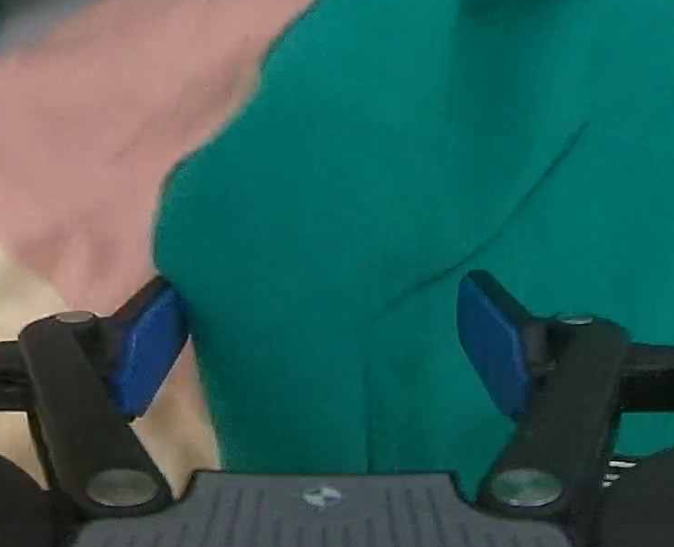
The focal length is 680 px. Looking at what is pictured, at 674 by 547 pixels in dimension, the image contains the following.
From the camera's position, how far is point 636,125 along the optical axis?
0.30 meters

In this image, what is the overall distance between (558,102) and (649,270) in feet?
0.28

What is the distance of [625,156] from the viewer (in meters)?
0.29

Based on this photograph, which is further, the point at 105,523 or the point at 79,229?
the point at 79,229

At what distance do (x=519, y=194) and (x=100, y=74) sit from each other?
179mm

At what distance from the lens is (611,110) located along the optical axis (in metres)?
0.29

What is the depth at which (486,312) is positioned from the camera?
0.13 metres

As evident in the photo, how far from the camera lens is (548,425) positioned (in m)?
0.08

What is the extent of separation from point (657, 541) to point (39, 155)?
24.5 cm

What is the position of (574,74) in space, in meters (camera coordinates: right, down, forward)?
(0.110, -0.088, 0.292)

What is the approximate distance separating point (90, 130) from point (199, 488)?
21.7 cm

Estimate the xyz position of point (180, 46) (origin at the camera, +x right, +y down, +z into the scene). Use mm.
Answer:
(-66, -94, 272)

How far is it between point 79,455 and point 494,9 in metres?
0.28

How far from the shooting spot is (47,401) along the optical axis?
0.08 meters

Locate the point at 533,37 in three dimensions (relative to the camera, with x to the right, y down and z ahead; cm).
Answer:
(9.1, -10.4, 29.0)

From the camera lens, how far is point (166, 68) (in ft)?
0.88

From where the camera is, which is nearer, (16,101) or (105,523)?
(105,523)

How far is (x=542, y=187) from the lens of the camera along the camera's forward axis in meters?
0.28

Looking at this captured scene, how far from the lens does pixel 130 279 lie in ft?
0.78

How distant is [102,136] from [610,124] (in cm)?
22.2
